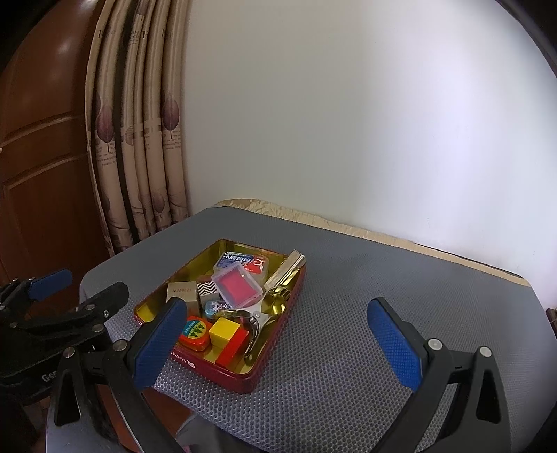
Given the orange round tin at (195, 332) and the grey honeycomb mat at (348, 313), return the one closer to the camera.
The orange round tin.

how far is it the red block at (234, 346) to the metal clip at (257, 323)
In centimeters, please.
5 cm.

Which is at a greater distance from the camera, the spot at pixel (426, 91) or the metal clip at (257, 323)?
The spot at pixel (426, 91).

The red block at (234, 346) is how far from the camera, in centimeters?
22 cm.

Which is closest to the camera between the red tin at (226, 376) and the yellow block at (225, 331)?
The red tin.

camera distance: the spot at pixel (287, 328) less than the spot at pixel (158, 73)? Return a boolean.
True

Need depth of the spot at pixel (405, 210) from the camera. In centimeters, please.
54 cm.

